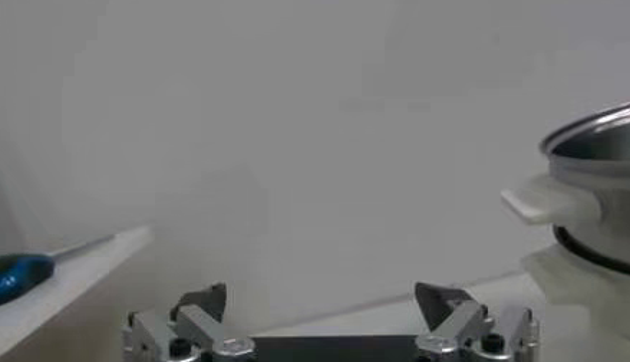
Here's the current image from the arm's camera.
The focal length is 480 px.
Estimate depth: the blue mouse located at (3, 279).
15.9 in
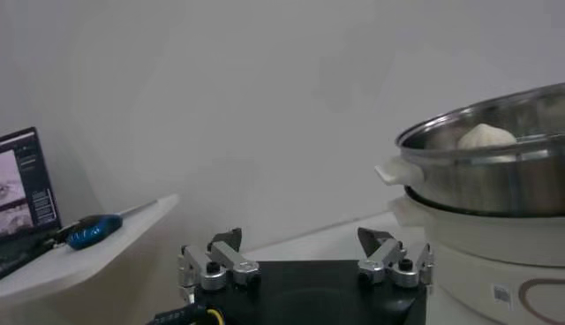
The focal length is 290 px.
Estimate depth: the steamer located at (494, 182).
10.7 in
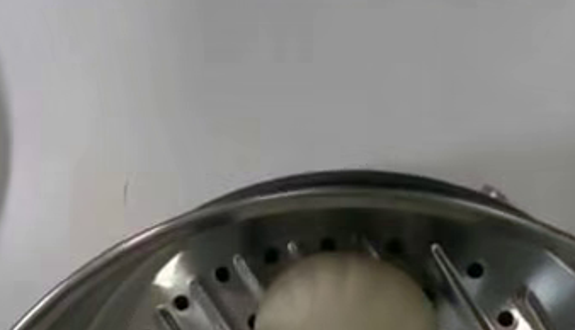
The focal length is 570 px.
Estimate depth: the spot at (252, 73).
15.4 in
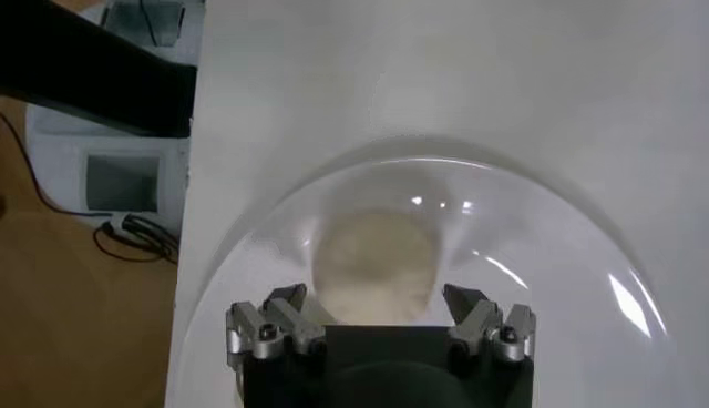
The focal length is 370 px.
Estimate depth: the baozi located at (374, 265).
9.0 in
